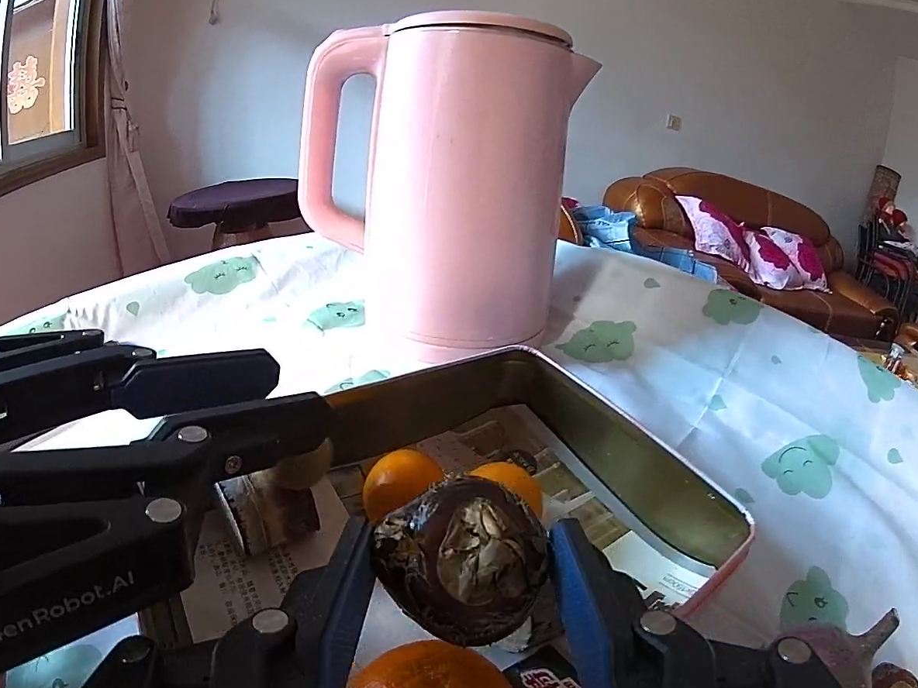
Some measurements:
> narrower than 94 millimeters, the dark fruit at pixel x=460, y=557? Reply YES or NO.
YES
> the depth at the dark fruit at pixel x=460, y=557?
0.105 meters
